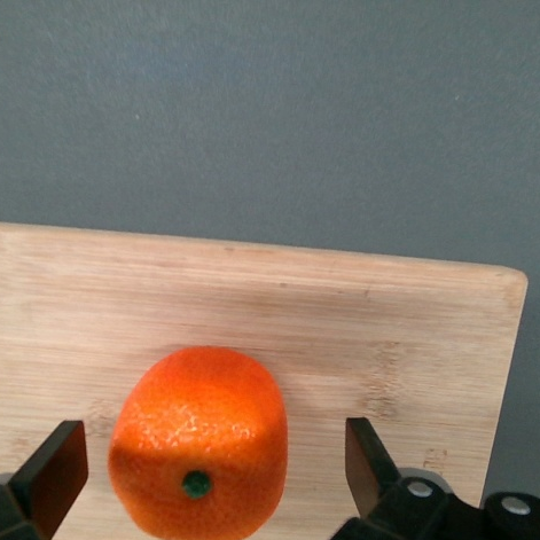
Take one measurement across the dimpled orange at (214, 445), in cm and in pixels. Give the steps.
Real size ≈ 6.2 cm
Edge pixels: (110, 445), (287, 445)
Size in the image = 287 − 110 = 177 px
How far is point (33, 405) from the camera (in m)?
0.201
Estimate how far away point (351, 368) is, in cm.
19.6
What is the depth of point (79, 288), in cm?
19.0
